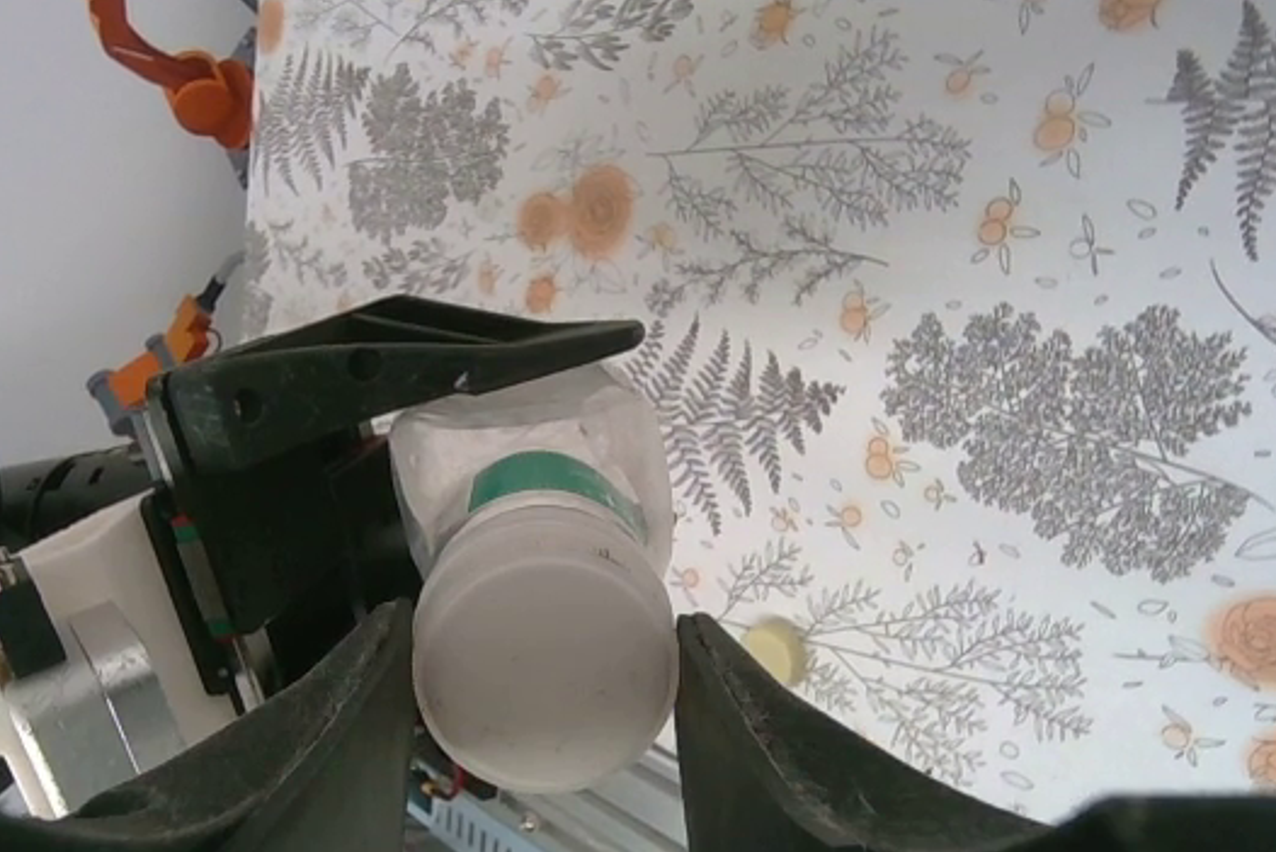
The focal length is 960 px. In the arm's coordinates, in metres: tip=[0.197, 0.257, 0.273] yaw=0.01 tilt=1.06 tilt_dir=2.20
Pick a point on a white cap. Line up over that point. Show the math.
White cap: at (539, 673)
Going straight down, the gripper lands at: (549, 626)
Gap right in the image: about 0.007 m
Gap up in the image: about -0.004 m
Image right, in the arm's axes = (cos(yaw), sin(yaw)) = (cos(0.01), sin(0.01)) = (1.000, 0.010)
Image up, in the arm's axes = (-sin(yaw), cos(yaw)) = (-0.010, 1.000)
Move = gap right * image right + gap up * image up = 0.007 * (1.000, 0.010) + (-0.004) * (-0.010, 1.000) = (0.007, -0.004) m
Goal = tip + move = (0.197, 0.257) + (0.007, -0.004) = (0.204, 0.253) m
Length of the move = sqrt(0.007^2 + (-0.004)^2) = 0.008 m
Lined up already (within 0.02 m)? 0.008 < 0.02, so yes
